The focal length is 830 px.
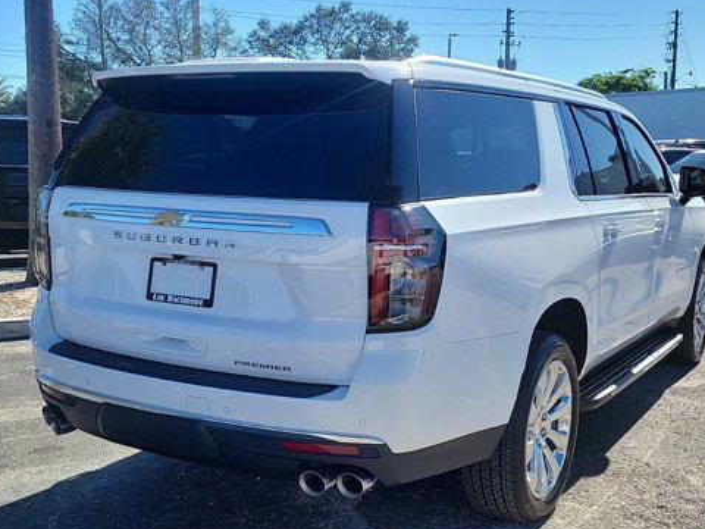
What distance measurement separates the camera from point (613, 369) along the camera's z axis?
4.45m

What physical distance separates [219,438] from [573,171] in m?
2.15

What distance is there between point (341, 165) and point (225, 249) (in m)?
0.50

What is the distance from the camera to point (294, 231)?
111 inches

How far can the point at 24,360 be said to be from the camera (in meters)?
6.29

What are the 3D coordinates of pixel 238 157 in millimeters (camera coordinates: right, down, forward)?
(-413, -387, 3043)

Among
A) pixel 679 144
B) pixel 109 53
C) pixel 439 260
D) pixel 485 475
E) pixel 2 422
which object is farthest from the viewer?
pixel 109 53

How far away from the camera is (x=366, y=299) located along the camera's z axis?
2766 mm

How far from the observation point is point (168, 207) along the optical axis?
10.1ft

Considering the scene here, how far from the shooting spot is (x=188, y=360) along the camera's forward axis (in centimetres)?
305

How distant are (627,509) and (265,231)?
215cm

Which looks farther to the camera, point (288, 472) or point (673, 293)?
point (673, 293)

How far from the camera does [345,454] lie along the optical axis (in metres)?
2.79

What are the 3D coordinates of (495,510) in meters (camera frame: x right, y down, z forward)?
(0.61, 1.04, 3.45)

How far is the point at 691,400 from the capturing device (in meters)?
5.31

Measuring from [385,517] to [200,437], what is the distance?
1111 mm

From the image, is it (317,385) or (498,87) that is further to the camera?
(498,87)

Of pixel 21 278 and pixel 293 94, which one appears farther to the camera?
pixel 21 278

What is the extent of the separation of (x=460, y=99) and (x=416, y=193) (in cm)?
67

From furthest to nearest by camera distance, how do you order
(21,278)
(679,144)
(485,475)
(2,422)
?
(679,144)
(21,278)
(2,422)
(485,475)

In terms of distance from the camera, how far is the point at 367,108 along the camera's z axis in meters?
2.95

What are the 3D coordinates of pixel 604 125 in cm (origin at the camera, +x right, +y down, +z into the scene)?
(143, -79, 466)

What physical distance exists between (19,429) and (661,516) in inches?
137
